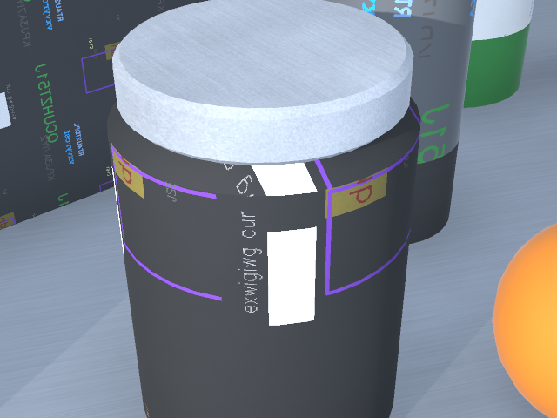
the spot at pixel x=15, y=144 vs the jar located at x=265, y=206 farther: The spot at pixel x=15, y=144.
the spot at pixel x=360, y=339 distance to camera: 23.3 cm.
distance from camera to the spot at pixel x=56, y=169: 37.9 cm.
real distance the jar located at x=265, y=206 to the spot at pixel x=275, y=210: 0.3 cm.
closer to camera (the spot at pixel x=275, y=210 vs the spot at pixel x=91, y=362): The spot at pixel x=275, y=210.
